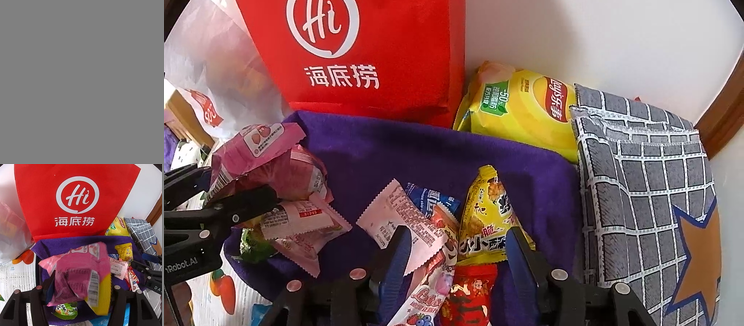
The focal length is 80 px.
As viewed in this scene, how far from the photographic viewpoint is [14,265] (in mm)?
171

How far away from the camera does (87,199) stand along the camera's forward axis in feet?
0.46

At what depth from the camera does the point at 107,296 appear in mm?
64

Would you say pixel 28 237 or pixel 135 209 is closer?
pixel 28 237

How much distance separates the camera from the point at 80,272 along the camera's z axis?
0.08 m

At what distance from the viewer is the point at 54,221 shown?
169mm

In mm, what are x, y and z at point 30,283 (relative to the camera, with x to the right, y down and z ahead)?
(-128, 97, 157)

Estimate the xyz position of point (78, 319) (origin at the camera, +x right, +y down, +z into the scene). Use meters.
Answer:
(-0.004, 0.149, 0.109)

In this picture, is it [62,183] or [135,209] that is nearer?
[62,183]

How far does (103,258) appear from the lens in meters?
0.10

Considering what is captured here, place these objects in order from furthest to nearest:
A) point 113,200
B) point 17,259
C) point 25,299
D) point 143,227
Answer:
point 143,227, point 17,259, point 113,200, point 25,299

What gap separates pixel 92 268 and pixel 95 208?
0.13 m

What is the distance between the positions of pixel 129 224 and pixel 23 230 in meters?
0.38

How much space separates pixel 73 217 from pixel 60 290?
148 millimetres

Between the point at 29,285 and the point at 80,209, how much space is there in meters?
0.22

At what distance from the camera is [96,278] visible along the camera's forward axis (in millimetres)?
80

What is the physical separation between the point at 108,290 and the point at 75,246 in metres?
0.18

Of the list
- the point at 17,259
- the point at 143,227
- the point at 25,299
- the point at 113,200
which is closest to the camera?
the point at 25,299

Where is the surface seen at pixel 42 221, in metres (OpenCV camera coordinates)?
(-0.085, -0.053, 0.157)

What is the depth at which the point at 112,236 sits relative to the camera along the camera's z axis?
0.849 feet

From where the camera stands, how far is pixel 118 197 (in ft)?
0.46

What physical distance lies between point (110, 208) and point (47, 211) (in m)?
0.14

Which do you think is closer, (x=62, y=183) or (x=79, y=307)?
(x=62, y=183)
